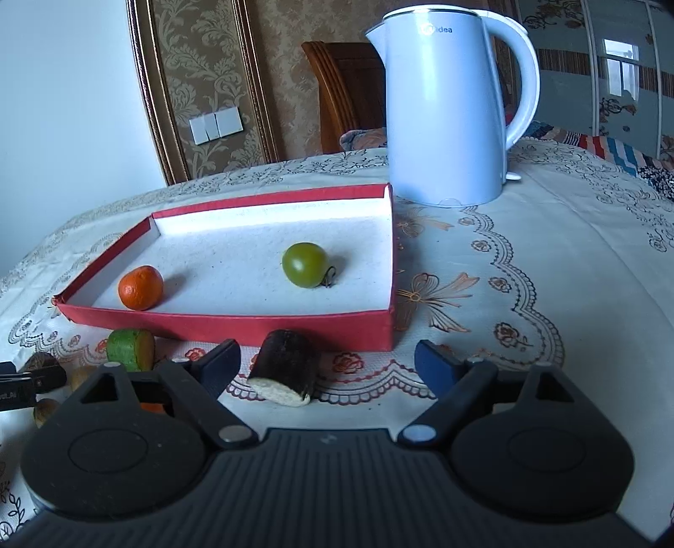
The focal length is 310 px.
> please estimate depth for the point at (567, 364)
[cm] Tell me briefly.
About 14 cm from the camera.
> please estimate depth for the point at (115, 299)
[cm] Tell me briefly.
About 27 cm from the camera.
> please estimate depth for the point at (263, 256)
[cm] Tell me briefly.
About 29 cm from the camera.
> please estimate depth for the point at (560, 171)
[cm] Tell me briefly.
About 38 cm from the camera.
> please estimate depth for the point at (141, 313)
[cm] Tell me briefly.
About 19 cm from the camera.
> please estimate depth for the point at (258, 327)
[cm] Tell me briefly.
About 18 cm from the camera.
